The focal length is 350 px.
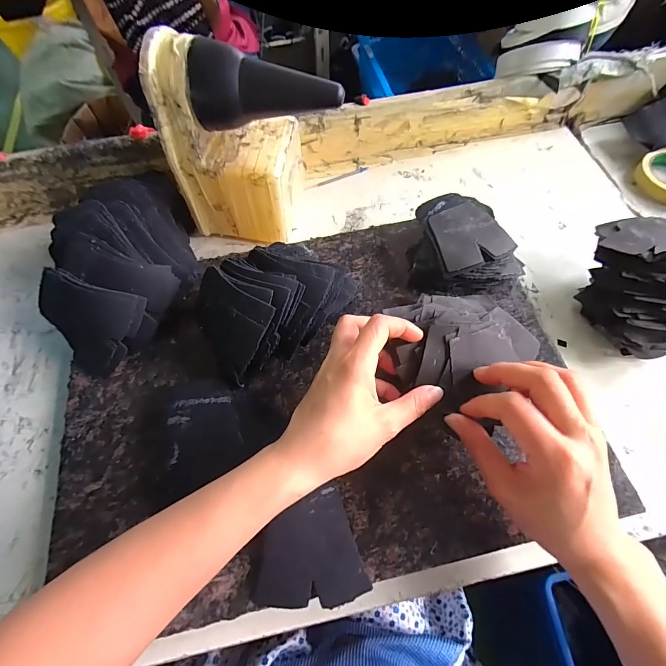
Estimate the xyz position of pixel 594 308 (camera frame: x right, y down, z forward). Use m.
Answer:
(0.276, -0.026, 0.369)

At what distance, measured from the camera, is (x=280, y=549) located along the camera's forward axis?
287mm

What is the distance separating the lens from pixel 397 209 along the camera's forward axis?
1.591ft

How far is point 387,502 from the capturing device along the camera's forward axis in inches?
12.05

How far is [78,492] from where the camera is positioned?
0.319 m

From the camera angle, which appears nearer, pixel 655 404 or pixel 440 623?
pixel 655 404

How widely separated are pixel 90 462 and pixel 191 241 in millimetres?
280

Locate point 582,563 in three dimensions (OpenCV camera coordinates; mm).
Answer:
(159, 147, 222)

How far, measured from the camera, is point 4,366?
1.326 ft

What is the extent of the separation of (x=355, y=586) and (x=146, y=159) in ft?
1.818

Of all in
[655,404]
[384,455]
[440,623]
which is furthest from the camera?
[440,623]

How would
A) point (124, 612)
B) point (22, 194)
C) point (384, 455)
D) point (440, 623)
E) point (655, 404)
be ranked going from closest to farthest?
point (124, 612)
point (384, 455)
point (655, 404)
point (440, 623)
point (22, 194)

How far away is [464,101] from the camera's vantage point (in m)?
0.482

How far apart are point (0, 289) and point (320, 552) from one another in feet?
1.682

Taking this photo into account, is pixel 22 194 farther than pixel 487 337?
Yes

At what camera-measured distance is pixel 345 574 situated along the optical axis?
0.280 m

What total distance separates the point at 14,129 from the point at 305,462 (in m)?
2.708

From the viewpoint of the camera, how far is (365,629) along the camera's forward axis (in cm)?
36.7

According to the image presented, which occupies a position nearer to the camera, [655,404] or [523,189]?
[655,404]

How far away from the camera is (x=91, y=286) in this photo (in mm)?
341

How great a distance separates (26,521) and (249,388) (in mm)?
243

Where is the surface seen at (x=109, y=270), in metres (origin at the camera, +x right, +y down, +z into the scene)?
(-0.220, -0.062, 0.344)

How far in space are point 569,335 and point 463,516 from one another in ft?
0.785
